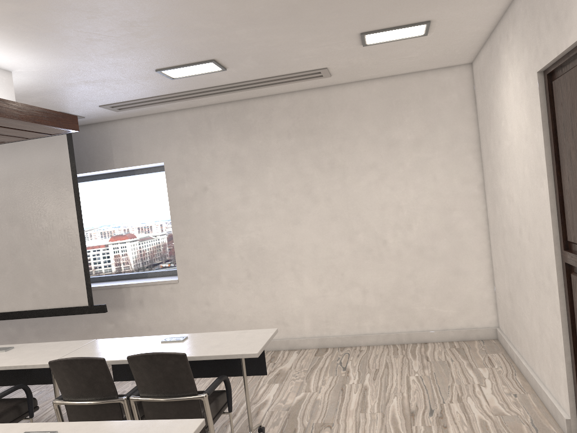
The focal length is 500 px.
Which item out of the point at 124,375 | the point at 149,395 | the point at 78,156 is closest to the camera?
the point at 149,395

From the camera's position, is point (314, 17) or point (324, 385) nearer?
point (314, 17)

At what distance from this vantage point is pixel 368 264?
18.3ft

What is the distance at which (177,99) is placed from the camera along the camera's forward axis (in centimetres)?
536

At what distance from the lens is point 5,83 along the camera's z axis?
3.73 m

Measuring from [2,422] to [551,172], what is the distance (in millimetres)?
4001

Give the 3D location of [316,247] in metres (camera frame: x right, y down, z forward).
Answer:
(0.32, 0.35, 5.68)

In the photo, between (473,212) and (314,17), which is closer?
(314,17)

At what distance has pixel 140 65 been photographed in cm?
401

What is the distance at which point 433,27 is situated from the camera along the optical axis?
390 centimetres

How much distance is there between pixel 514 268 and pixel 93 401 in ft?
11.4

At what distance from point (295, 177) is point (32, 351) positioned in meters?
3.12

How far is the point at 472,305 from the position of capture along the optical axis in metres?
5.38

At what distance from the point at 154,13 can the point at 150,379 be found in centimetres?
218

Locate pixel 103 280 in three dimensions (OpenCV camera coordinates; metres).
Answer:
(-2.46, 0.85, 6.66)

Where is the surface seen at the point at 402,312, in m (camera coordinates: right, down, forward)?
(1.26, 1.05, 5.53)

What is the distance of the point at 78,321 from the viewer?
250 inches

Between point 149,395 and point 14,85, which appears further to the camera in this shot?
point 14,85

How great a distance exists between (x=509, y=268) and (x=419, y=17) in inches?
92.6

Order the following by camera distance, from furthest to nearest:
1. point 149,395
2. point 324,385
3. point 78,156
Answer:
point 78,156, point 324,385, point 149,395

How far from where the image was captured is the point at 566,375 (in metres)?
3.20

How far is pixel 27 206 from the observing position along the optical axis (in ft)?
18.6

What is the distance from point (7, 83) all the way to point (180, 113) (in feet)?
7.69
